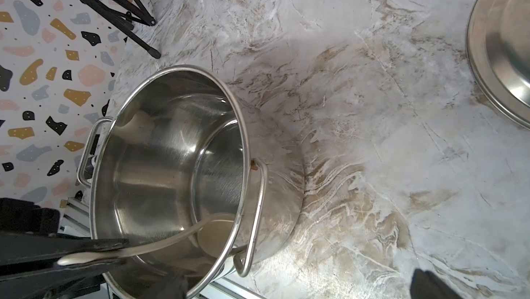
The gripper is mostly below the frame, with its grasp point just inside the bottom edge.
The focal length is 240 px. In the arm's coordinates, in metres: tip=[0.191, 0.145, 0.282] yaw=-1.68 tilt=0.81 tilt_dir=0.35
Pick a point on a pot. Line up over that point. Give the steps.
Pot: at (169, 138)
Where the gripper would land: (386, 231)
Error right in the picture ≈ -0.339 m
Error up in the picture ≈ 0.135 m
Picture right, in the arm's axes = (cos(yaw), sin(yaw)) = (cos(-1.68), sin(-1.68)) = (-0.109, -0.994)
Picture up, in the arm's axes = (-sin(yaw), cos(yaw)) = (0.994, -0.109)
Move = error right × picture right + error up × picture up = -0.339 × (-0.109, -0.994) + 0.135 × (0.994, -0.109) = (0.171, 0.322) m
Target = tip + move = (0.191, 0.145) + (0.171, 0.322) = (0.362, 0.467) m
Length of the move = √(0.171² + 0.322²) = 0.365 m
Lined up already (within 0.02 m)? 0.365 ≥ 0.02, so no
